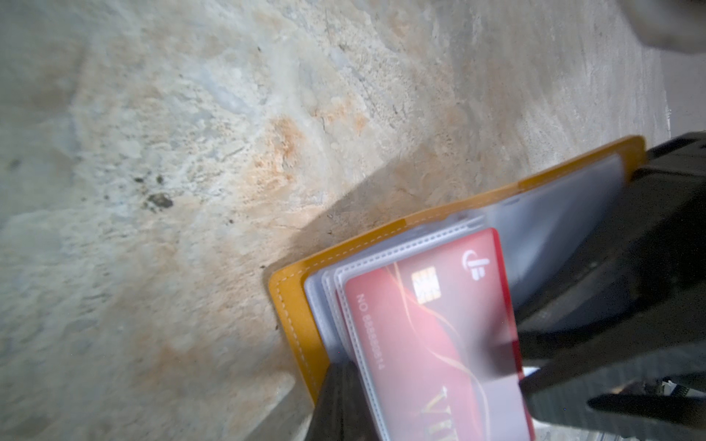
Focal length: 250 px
Figure out the depth difference between pixel column 434, row 146 and the closer pixel column 132, row 339
Answer: About 2.3in.
What's the depth of pixel column 379, row 22 in this frame?
Answer: About 4.4in.
Distance of pixel column 510, row 427 relative to pixel column 379, row 22?
Answer: roughly 6.5in
How far off is pixel column 208, row 151 from whoever took this picture?
Answer: Depth: 3.1in.
How far is pixel column 549, row 354 to pixel column 434, row 146?
Answer: Around 3.8in.
Find out if pixel column 549, row 354 is farther than 2in from the camera
(yes/no)
Answer: Yes.
Work out how far pixel column 336, row 361 is from the camera's viewpoint.
Answer: It's about 3.5in away.
